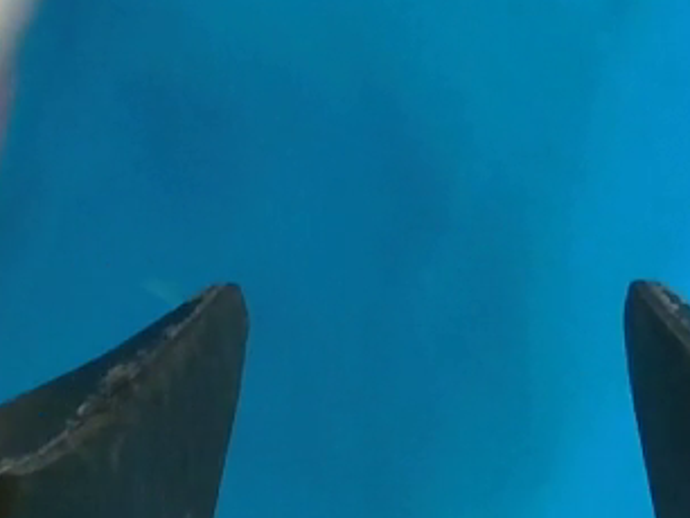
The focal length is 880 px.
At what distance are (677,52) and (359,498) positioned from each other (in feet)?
0.50

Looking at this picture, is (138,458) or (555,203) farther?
(555,203)

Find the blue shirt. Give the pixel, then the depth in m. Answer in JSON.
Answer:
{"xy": [458, 152], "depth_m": 0.224}

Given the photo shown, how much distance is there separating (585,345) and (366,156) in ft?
0.25

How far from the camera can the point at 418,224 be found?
0.22 m

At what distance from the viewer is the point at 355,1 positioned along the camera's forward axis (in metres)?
0.22

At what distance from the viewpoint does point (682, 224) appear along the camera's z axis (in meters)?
0.24

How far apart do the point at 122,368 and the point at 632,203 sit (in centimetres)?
16.6

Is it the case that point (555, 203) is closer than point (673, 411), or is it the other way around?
point (673, 411)

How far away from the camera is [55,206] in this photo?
19.7cm

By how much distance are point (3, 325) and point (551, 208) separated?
0.13 m

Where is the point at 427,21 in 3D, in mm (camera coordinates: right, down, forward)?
(21, -62, 225)

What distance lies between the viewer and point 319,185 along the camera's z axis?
0.21 m

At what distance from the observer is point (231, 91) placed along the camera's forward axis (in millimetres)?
209

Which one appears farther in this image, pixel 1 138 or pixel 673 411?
pixel 1 138

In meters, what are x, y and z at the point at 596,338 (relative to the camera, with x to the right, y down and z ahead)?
(0.066, 0.021, 0.228)

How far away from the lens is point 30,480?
0.255 ft

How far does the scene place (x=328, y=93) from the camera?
0.22 meters
